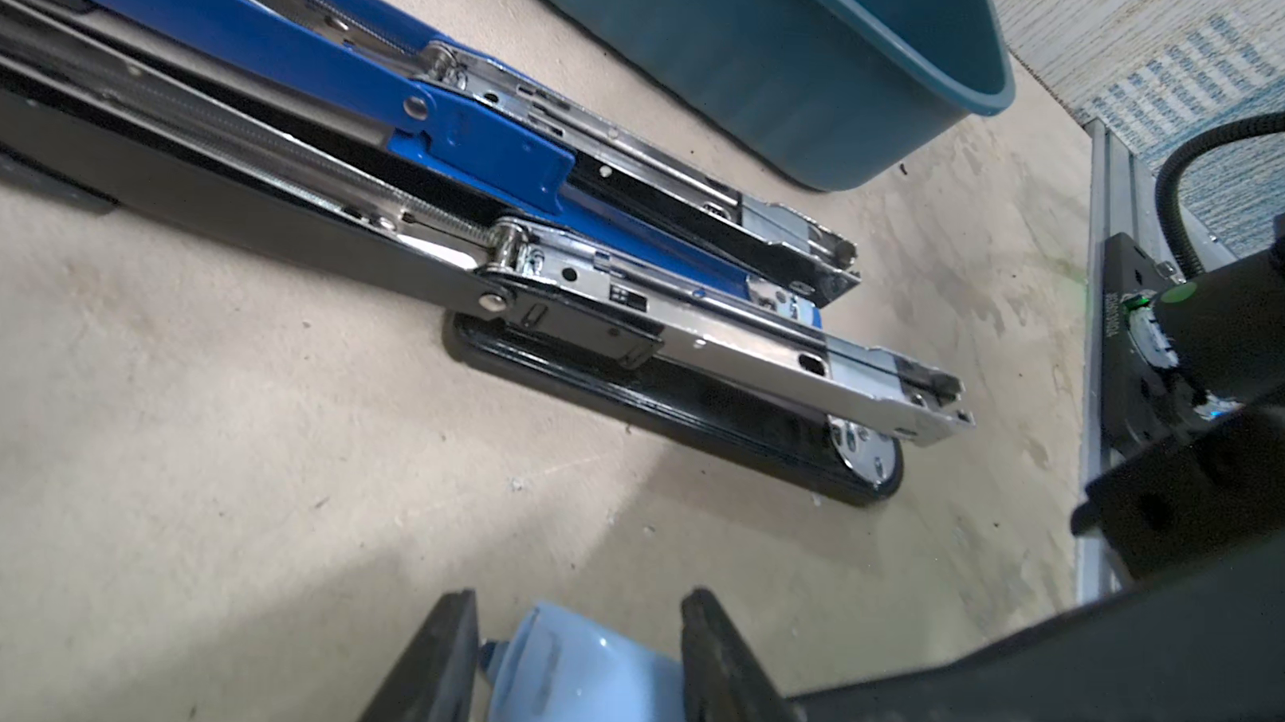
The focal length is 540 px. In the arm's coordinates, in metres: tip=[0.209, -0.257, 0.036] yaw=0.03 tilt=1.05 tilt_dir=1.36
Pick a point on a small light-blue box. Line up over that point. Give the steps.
Small light-blue box: pixel (584, 707)
Going straight down, the gripper lands at: (556, 626)
Offset right in the picture ≈ 0.005 m
Offset up in the picture ≈ -0.012 m
Picture right, in the arm's axes = (cos(yaw), sin(yaw)) = (cos(0.03), sin(0.03)) = (1.000, 0.030)
Picture up, in the arm's axes = (-sin(yaw), cos(yaw)) = (-0.030, 1.000)
Move = offset right · picture right + offset up · picture up = 0.005 · (1.000, 0.030) + (-0.012) · (-0.030, 1.000) = (0.005, -0.012) m
Target = tip + move = (0.209, -0.257) + (0.005, -0.012) = (0.214, -0.269) m
Distance to move = √(0.005² + (-0.012)²) = 0.013 m
Lined up already (within 0.02 m)? 0.013 < 0.02, so yes
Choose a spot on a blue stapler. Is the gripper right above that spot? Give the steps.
Blue stapler: pixel (478, 127)
Going straight down, the gripper lands at: (556, 626)
Offset right in the picture ≈ -0.025 m
Offset up in the picture ≈ 0.105 m
Picture right, in the arm's axes = (cos(yaw), sin(yaw)) = (cos(0.03), sin(0.03)) = (1.000, 0.030)
Picture up, in the arm's axes = (-sin(yaw), cos(yaw)) = (-0.030, 1.000)
Move = offset right · picture right + offset up · picture up = -0.025 · (1.000, 0.030) + 0.105 · (-0.030, 1.000) = (-0.028, 0.104) m
Target = tip + move = (0.209, -0.257) + (-0.028, 0.104) = (0.181, -0.153) m
Distance to move = √((-0.028)² + 0.104²) = 0.108 m
Lined up (within 0.02 m)? 0.108 ≥ 0.02, so no
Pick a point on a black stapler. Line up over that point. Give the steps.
Black stapler: pixel (675, 342)
Going straight down, the gripper lands at: (556, 626)
Offset right in the picture ≈ 0.029 m
Offset up in the picture ≈ 0.057 m
Picture right, in the arm's axes = (cos(yaw), sin(yaw)) = (cos(0.03), sin(0.03)) = (1.000, 0.030)
Picture up, in the arm's axes = (-sin(yaw), cos(yaw)) = (-0.030, 1.000)
Move = offset right · picture right + offset up · picture up = 0.029 · (1.000, 0.030) + 0.057 · (-0.030, 1.000) = (0.027, 0.058) m
Target = tip + move = (0.209, -0.257) + (0.027, 0.058) = (0.236, -0.199) m
Distance to move = √(0.027² + 0.058²) = 0.064 m
Lined up already (within 0.02 m)? 0.064 ≥ 0.02, so no
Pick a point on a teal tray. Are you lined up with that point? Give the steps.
Teal tray: pixel (751, 18)
Going straight down, the gripper lands at: (556, 626)
Offset right in the picture ≈ 0.058 m
Offset up in the picture ≈ 0.166 m
Picture right, in the arm's axes = (cos(yaw), sin(yaw)) = (cos(0.03), sin(0.03)) = (1.000, 0.030)
Picture up, in the arm's axes = (-sin(yaw), cos(yaw)) = (-0.030, 1.000)
Move = offset right · picture right + offset up · picture up = 0.058 · (1.000, 0.030) + 0.166 · (-0.030, 1.000) = (0.053, 0.168) m
Target = tip + move = (0.209, -0.257) + (0.053, 0.168) = (0.262, -0.089) m
Distance to move = √(0.053² + 0.168²) = 0.176 m
Lined up (within 0.02 m)? 0.176 ≥ 0.02, so no
